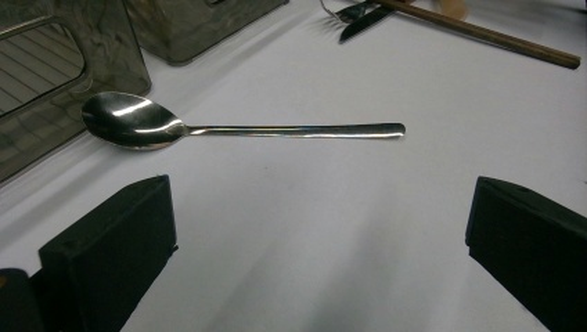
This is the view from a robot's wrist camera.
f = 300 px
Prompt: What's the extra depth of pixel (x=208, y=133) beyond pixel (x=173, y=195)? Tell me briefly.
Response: Along the optical axis, pixel (x=208, y=133) is offset behind pixel (x=173, y=195) by 2.8 cm.

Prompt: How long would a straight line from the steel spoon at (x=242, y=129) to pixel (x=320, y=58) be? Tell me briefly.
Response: Straight-line distance, the steel spoon at (x=242, y=129) to pixel (x=320, y=58): 9.8 cm.

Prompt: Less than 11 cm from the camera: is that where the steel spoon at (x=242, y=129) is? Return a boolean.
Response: False

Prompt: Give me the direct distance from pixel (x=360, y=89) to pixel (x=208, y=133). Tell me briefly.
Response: From pixel (x=360, y=89) to pixel (x=208, y=133) it is 11.4 cm.

